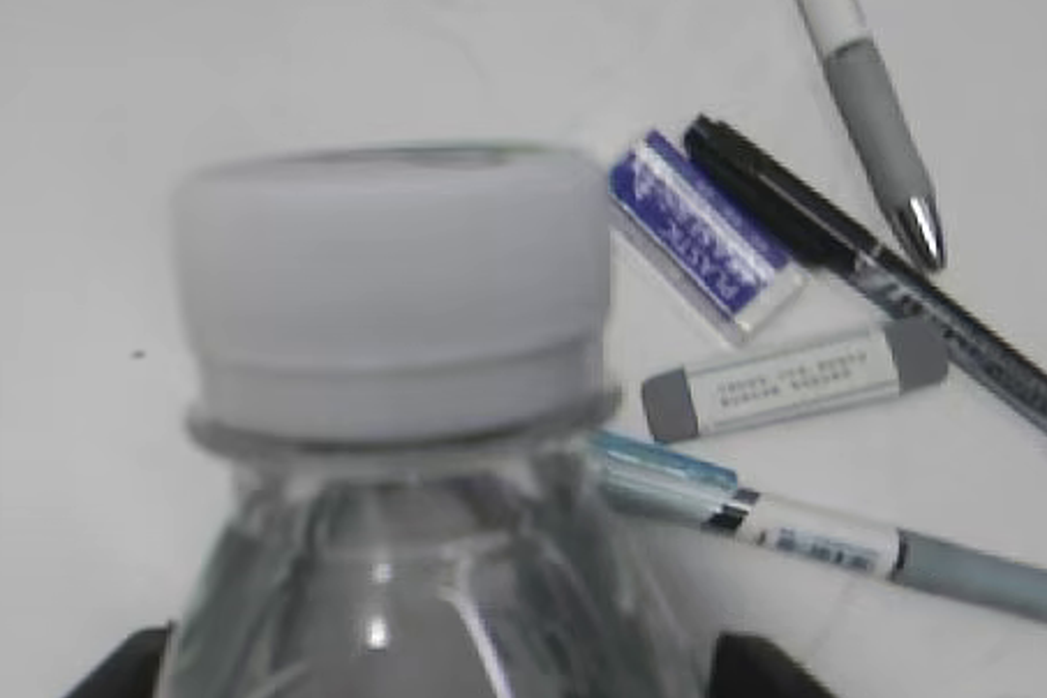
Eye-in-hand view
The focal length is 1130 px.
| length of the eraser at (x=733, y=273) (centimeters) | 4.8 |
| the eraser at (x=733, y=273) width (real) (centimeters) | 2.1 |
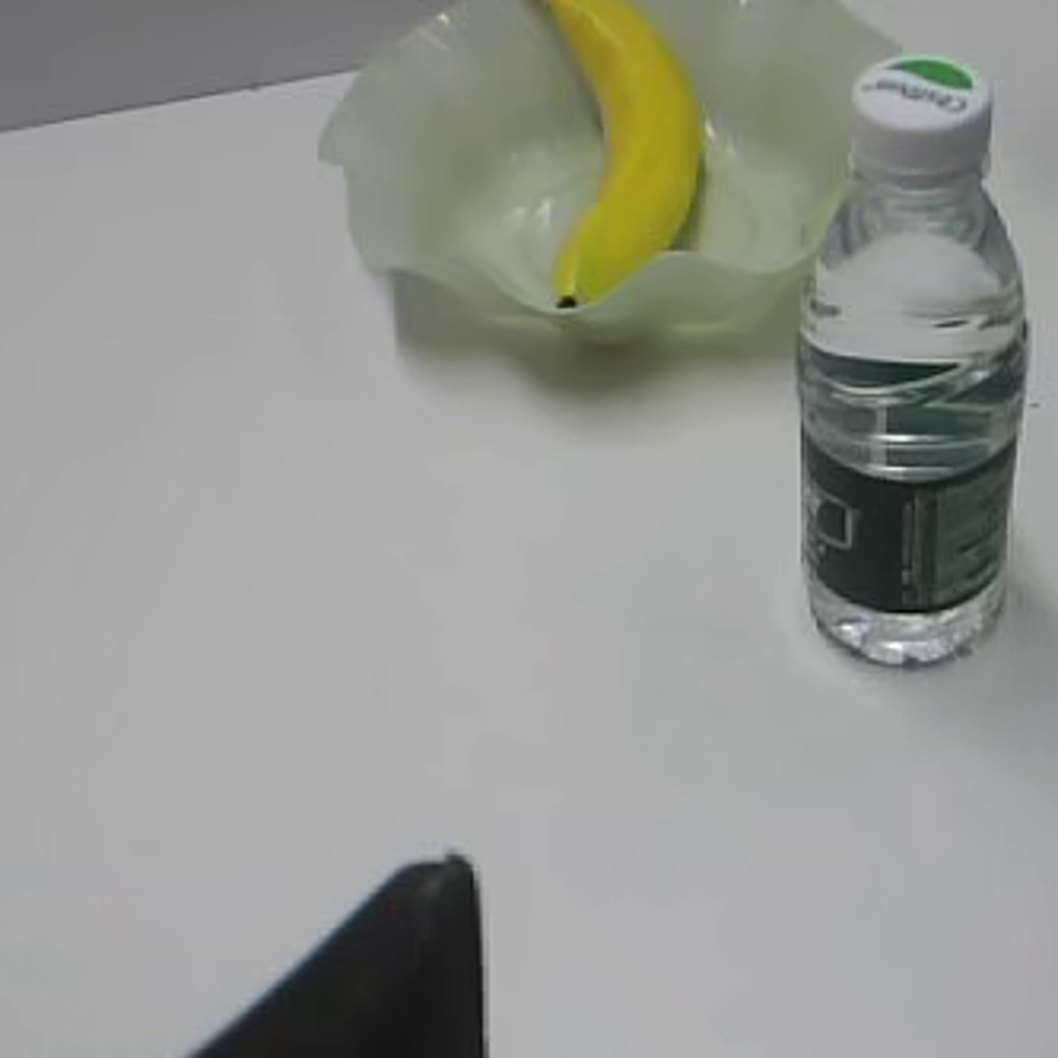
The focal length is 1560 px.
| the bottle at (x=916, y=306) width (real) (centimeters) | 5.5 |
